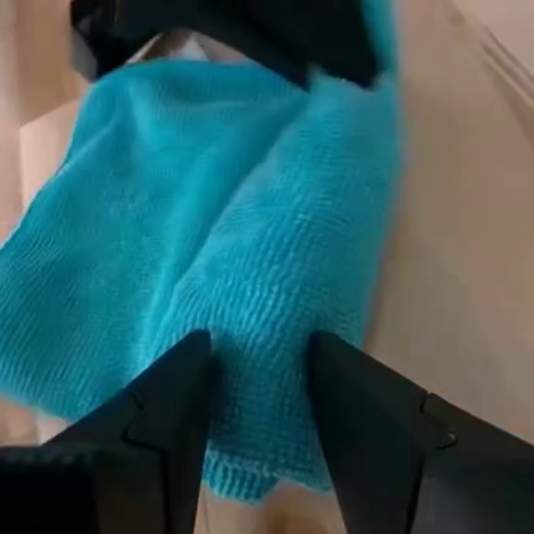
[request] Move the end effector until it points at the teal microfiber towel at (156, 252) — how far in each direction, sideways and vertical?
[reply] Left 1.3 inches, up 0.3 inches.
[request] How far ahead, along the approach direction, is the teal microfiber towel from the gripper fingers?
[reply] ~2.0 inches.
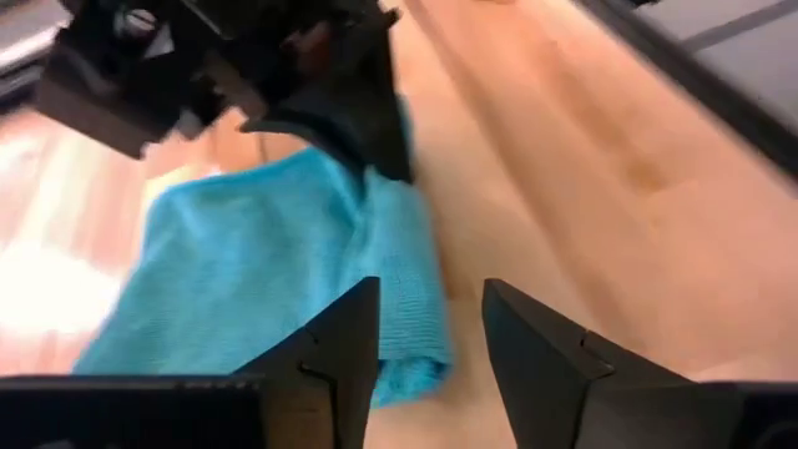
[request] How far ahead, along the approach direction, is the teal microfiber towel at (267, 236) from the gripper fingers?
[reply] ~3.8 inches.
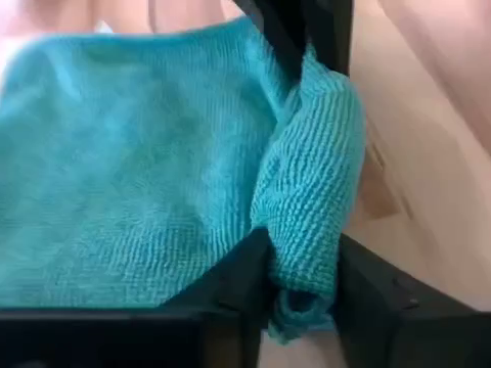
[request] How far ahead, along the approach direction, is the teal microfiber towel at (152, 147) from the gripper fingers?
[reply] ~1.5 inches.
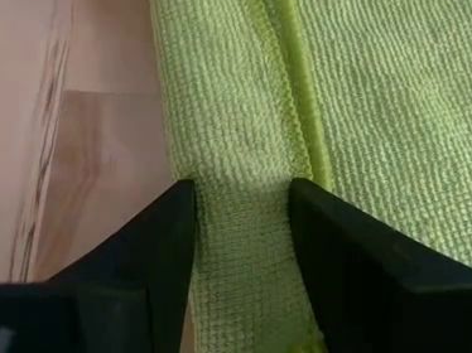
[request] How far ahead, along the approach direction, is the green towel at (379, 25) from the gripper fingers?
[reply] ~1.1 inches.
